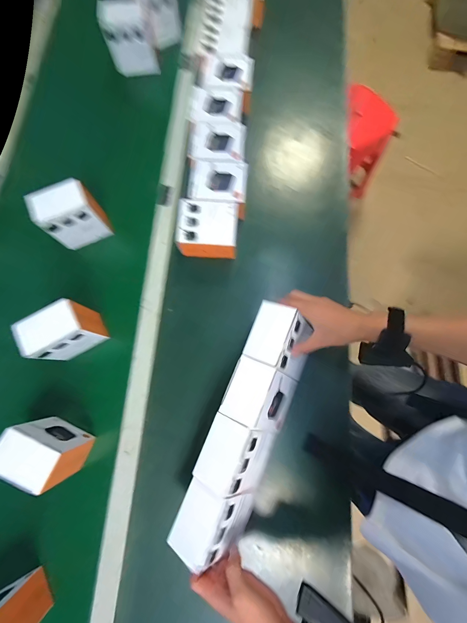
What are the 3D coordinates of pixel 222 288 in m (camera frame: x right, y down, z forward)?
(-0.026, -0.053, 0.619)

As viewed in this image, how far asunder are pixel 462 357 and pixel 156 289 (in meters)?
0.523

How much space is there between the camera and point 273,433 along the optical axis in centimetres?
46.8

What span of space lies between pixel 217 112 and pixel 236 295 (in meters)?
0.412

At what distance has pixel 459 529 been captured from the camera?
0.302m

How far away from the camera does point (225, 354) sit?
60.7cm

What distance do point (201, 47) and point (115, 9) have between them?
19.9cm

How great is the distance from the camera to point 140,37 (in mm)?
627

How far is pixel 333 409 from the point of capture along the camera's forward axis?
0.555 m

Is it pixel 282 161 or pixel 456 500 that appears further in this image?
pixel 282 161

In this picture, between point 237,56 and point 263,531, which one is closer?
point 263,531

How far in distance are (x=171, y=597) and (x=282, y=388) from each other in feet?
1.444

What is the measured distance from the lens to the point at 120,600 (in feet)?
1.550

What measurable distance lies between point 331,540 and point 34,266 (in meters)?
0.761

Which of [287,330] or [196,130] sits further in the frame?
[196,130]

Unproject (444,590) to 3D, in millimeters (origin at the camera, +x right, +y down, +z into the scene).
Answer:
(227, 300, 290)

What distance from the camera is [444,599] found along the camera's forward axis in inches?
11.45

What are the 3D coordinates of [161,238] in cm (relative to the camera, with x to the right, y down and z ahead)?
(-15.8, -16.0, 58.9)

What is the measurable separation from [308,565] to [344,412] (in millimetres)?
269

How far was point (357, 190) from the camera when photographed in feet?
4.562

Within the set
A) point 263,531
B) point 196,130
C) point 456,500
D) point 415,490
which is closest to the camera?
point 456,500

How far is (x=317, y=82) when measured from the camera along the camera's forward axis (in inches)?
27.90

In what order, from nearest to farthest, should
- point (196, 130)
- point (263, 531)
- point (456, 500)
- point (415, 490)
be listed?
point (456, 500), point (415, 490), point (263, 531), point (196, 130)
